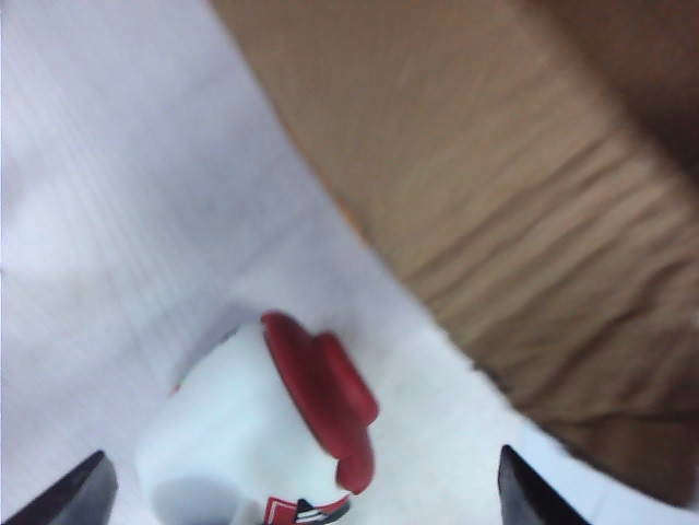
Is the surface at (509,113) farther from the camera than the surface at (16,477)? (Y/N) N
From where this photo was taken, how far away is the surface at (604,458) in cm? Use a full sentence. The picture puts the surface at (604,458) at a depth of 8.1 centimeters.
What distance separates the surface at (7,26) from the camera in cm? Use a full sentence. In camera coordinates, the surface at (7,26) has a depth of 21.2 centimeters.
how far apart the surface at (509,113) and the surface at (16,477)
Use cm. Use a full sentence. A string stretched from the surface at (509,113) to the surface at (16,477) would measure 20.2 centimeters.
